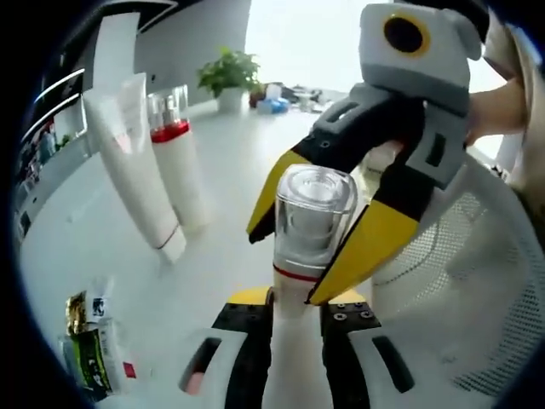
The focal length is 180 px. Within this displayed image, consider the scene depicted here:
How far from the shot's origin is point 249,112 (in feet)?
2.446

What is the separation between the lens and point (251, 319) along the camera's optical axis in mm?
73

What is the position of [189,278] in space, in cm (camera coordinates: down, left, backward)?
(7.0, 10.2, -15.4)

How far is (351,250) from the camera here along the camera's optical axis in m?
0.062

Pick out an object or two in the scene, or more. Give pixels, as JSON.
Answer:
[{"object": "clear-capped pump bottle", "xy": [307, 223]}]

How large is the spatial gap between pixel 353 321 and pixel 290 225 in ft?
0.171

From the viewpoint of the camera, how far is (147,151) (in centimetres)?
10.7

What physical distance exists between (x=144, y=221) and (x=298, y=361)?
173mm

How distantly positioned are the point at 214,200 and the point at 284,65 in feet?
7.199

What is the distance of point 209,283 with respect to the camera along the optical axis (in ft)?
0.507

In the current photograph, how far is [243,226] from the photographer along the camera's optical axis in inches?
8.49

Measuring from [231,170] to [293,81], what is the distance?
207.0 centimetres

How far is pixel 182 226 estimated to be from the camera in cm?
18.5

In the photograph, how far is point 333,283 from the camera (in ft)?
0.209

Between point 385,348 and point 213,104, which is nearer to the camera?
point 385,348

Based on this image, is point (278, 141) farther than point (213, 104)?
No

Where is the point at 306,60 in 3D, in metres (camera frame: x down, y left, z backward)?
(-1.728, -0.204, -1.567)

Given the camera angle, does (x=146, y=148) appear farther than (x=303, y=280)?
Yes
